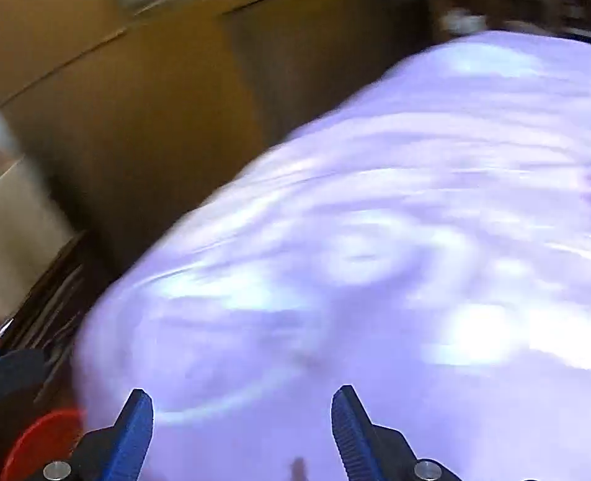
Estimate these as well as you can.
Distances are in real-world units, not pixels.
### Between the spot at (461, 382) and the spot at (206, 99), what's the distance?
14.5 in.

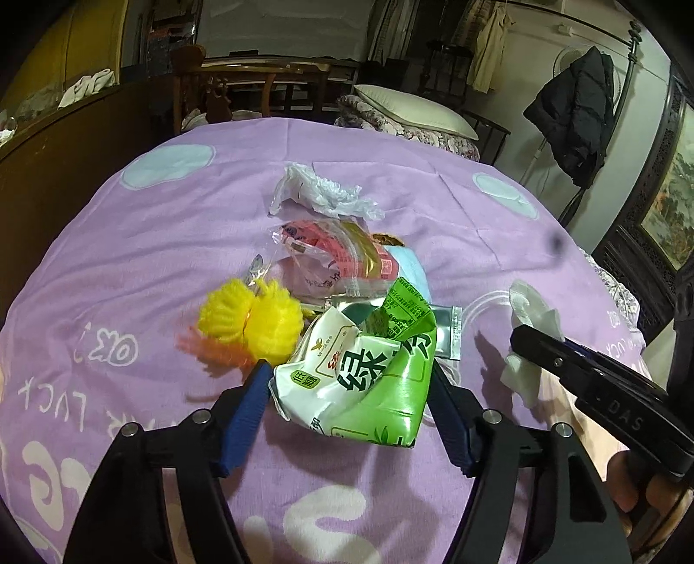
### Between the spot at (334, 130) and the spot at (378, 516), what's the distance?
23.2 in.

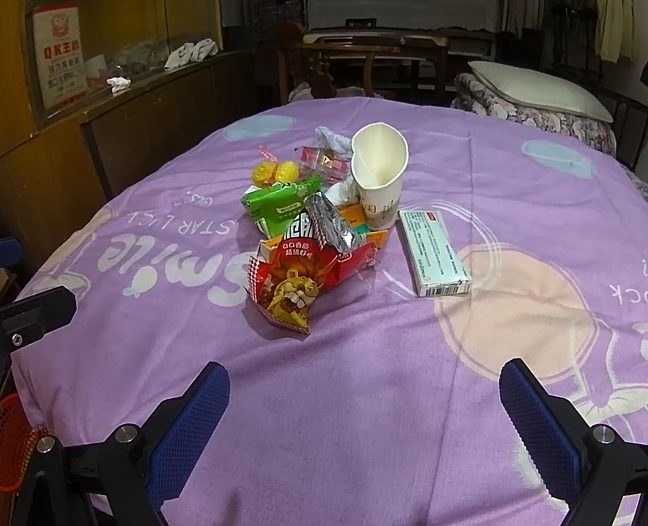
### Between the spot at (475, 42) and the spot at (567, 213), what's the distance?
131.9 in.

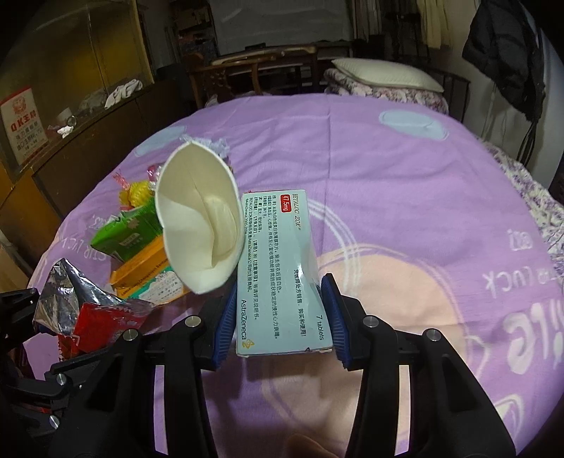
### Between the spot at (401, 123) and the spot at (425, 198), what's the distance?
9.2 in.

